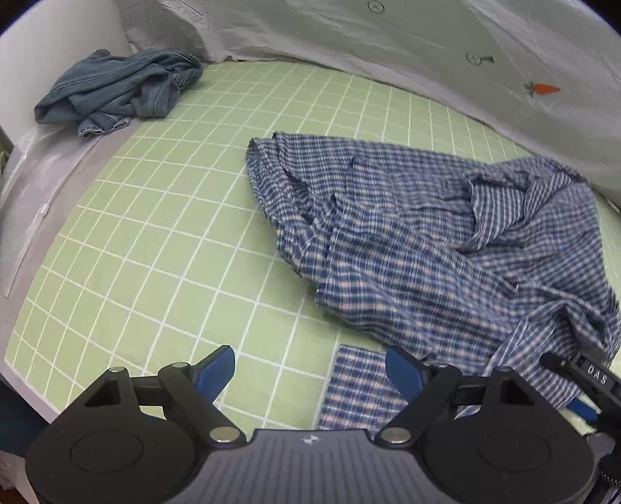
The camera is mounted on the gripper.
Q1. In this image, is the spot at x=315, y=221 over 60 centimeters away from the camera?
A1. No

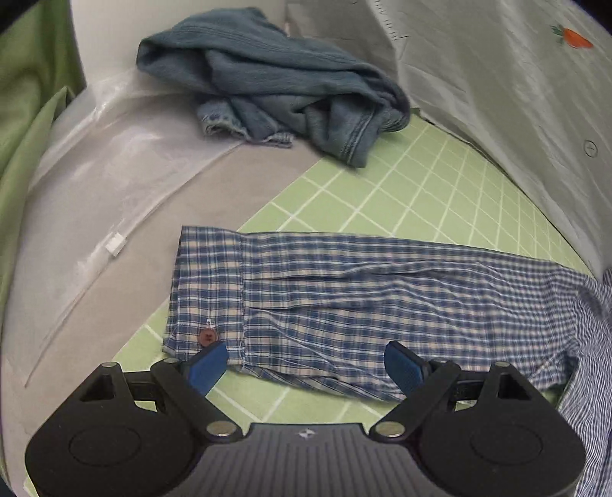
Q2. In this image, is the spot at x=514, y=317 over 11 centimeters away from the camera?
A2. Yes

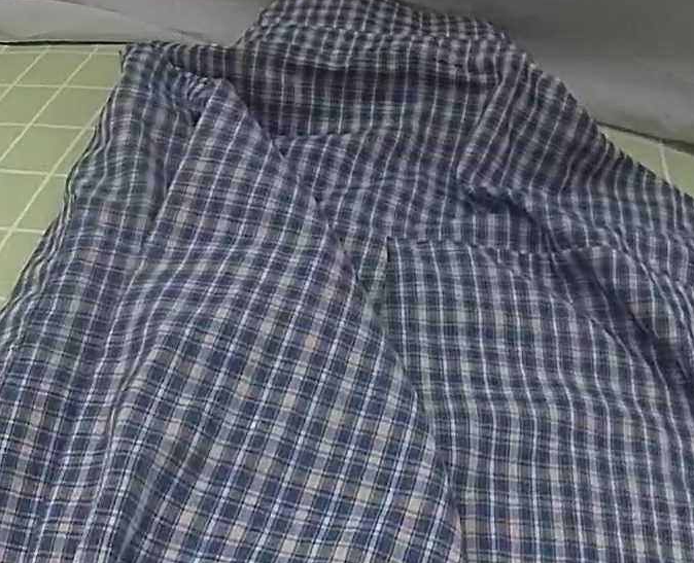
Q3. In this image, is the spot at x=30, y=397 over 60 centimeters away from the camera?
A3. No

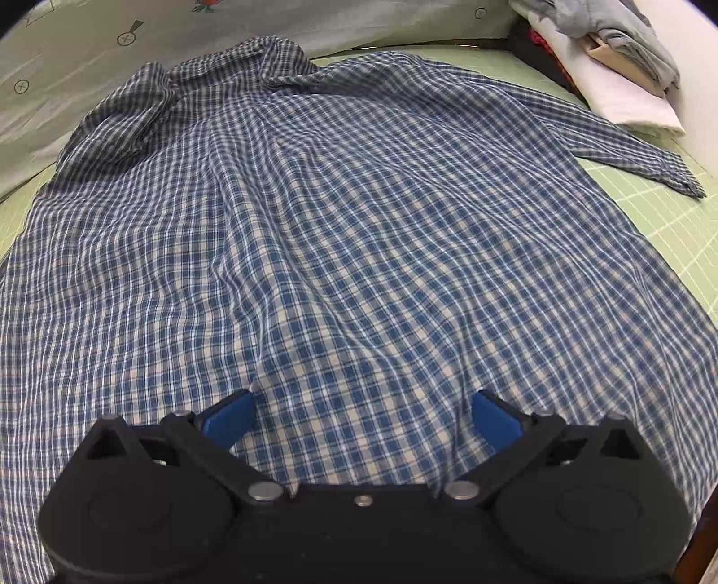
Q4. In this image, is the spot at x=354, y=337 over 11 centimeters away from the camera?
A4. Yes

